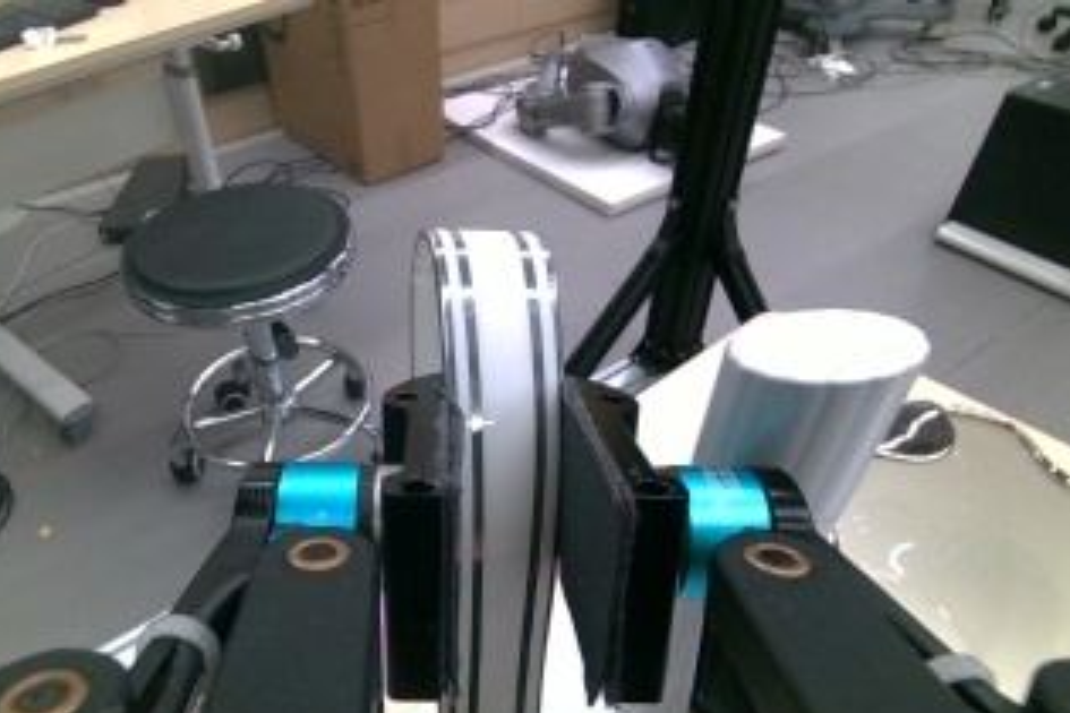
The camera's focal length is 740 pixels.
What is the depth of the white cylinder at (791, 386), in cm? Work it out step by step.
Actual span ≈ 2.2 cm
Opposite edges: (727, 352), (883, 436)
Apparent span = sqrt((883 - 727)^2 + (436 - 352)^2) = 177 px
Depth = focal length * actual span / apparent span = 740 * 2.2 / 177 = 9.2 cm
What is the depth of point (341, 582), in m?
0.07
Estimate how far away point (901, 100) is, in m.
2.48
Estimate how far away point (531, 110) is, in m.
2.18
